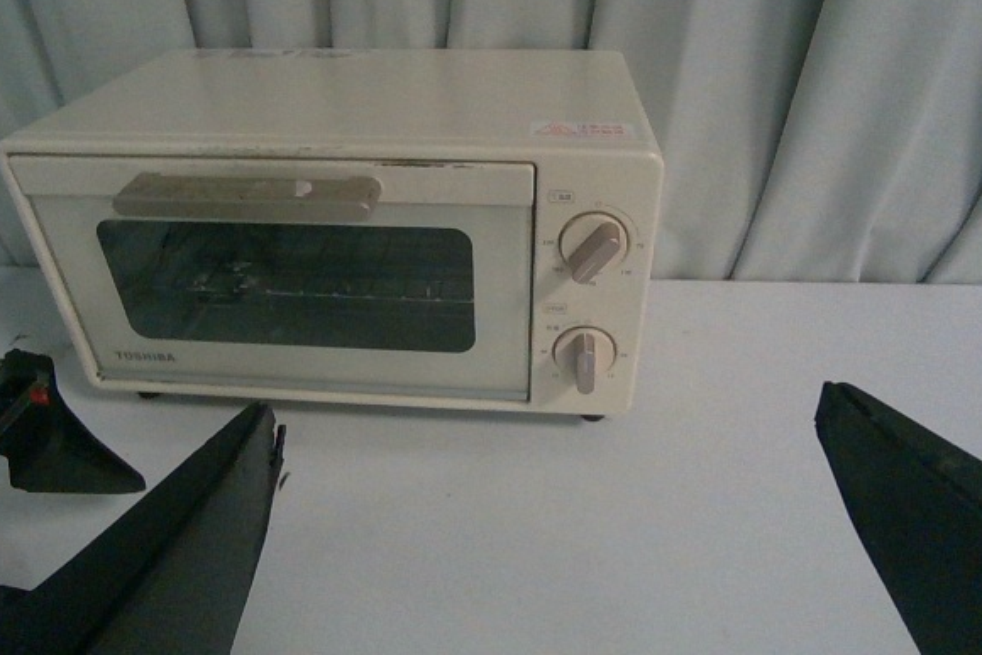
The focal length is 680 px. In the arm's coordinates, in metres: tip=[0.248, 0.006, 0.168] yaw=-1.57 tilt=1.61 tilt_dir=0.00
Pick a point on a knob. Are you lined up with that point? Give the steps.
Knob: pixel (593, 244)
Spot straight below the gripper: below the image
Error right in the image ~ 0.056 m
Error up in the image ~ 0.232 m
Image right, in the arm's axes = (cos(yaw), sin(yaw)) = (cos(-1.57), sin(-1.57)) = (0.001, -1.000)
Image up, in the arm's axes = (-sin(yaw), cos(yaw)) = (1.000, 0.001)
Move = error right * image right + error up * image up = 0.056 * (0.001, -1.000) + 0.232 * (1.000, 0.001) = (0.232, -0.056) m
New position = tip + move = (0.248, 0.006) + (0.232, -0.056) = (0.480, -0.050) m
Distance to move = sqrt(0.232**2 + (-0.056)**2) = 0.239 m
Lined up (within 0.02 m)? 0.239 >= 0.02, so no
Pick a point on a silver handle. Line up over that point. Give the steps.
Silver handle: pixel (149, 197)
Spot straight below the gripper: below the image
Error right in the image ~ -0.172 m
Error up in the image ~ 0.242 m
Image right, in the arm's axes = (cos(yaw), sin(yaw)) = (cos(-1.57), sin(-1.57)) = (0.001, -1.000)
Image up, in the arm's axes = (-sin(yaw), cos(yaw)) = (1.000, 0.001)
Move = error right * image right + error up * image up = -0.172 * (0.001, -1.000) + 0.242 * (1.000, 0.001) = (0.242, 0.172) m
New position = tip + move = (0.248, 0.006) + (0.242, 0.172) = (0.490, 0.178) m
Distance to move = sqrt(0.242**2 + 0.172**2) = 0.297 m
Lined up before moving (within 0.02 m)? 0.297 >= 0.02, so no
